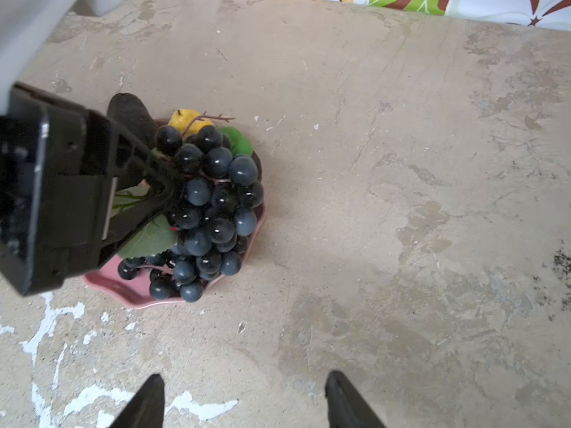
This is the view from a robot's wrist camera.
The picture puts the pink dotted fruit bowl at pixel (122, 287) at a depth of 237 millimetres.
The picture puts the spot at pixel (303, 43) at a depth of 410 millimetres.
The picture puts the spot at pixel (22, 138) at a depth of 87 millimetres.
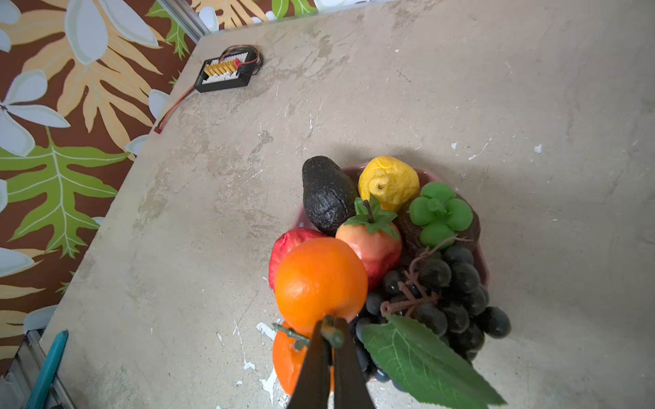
The picture puts the spot at pixel (512, 52) at a depth of 260 millimetres.
The picture puts the stiff veined leaf at pixel (425, 361) at a depth of 126 millimetres.
The picture puts the spot at pixel (247, 270) at a depth of 304 millimetres.
